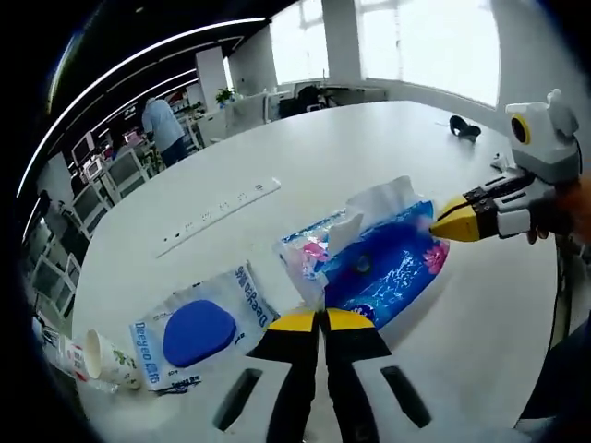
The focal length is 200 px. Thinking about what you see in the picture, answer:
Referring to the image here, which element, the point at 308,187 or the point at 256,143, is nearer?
the point at 308,187

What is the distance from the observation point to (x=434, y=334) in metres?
0.16

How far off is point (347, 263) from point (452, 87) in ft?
7.58

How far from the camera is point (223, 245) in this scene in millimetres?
287

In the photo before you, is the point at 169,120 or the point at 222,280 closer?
the point at 222,280

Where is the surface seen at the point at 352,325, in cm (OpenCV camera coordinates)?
(1.9, 4.9, 8.9)

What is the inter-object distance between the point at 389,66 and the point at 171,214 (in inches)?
102.22

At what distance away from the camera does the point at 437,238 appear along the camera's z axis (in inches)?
6.27

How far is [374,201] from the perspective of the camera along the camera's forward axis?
5.97 inches

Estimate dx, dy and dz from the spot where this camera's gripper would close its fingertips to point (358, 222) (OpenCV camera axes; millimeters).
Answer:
(34, -54, 14)

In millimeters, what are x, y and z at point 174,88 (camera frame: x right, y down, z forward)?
(-3663, -3666, 3126)

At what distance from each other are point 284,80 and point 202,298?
4292 millimetres

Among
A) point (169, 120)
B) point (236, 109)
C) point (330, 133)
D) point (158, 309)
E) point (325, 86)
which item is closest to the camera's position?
point (158, 309)

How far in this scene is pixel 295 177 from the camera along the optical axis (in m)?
0.41

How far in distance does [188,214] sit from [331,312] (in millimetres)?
391

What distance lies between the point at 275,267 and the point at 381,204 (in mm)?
159

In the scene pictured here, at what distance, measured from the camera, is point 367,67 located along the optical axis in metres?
1.85

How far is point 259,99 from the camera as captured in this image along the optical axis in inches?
54.46

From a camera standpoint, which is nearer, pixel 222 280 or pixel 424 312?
pixel 424 312

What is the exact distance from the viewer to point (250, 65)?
3536mm

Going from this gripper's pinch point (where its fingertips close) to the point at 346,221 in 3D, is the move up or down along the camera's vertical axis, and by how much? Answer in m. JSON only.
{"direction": "up", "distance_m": 0.055}

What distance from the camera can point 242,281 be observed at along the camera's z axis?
22.1 cm

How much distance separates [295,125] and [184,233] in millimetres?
639

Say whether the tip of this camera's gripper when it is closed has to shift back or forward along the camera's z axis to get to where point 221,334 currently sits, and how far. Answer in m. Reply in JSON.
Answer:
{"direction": "forward", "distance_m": 0.048}

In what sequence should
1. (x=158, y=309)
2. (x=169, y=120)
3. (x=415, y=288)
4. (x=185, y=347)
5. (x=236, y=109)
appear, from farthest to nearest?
(x=169, y=120)
(x=236, y=109)
(x=158, y=309)
(x=185, y=347)
(x=415, y=288)

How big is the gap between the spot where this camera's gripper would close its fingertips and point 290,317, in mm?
28

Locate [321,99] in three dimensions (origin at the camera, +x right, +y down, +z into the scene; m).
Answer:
(0.095, -1.651, 2.127)
